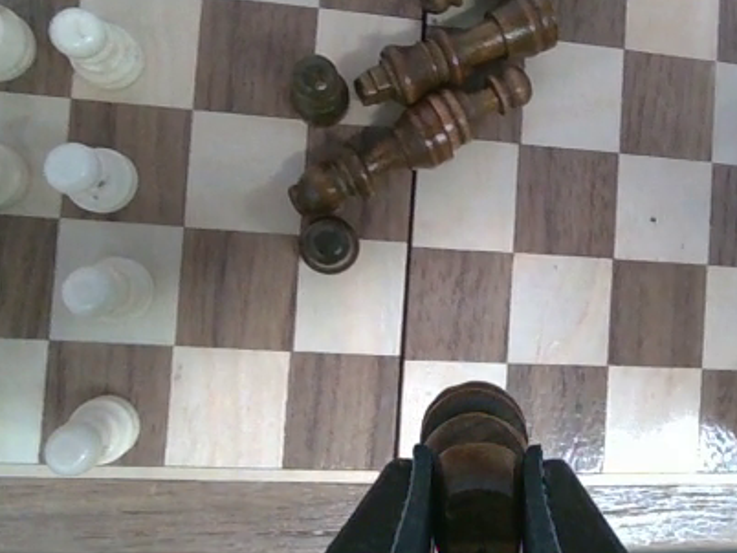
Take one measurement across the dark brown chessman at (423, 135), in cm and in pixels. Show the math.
Real size ≈ 6.8 cm
Edge pixels: (299, 210), (525, 75)
Size in pixels = √((525 - 299)² + (210 - 75)²) = 263 px
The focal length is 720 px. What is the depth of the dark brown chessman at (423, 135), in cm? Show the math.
Distance from the camera = focal length × real size / size in pixels = 720 × 6.8 / 263 = 18.6 cm
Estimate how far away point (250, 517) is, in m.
0.185
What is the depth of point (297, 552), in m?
0.188
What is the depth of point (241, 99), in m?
0.188
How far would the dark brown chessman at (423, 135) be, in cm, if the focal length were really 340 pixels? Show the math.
Distance from the camera = focal length × real size / size in pixels = 340 × 6.8 / 263 = 8.8 cm
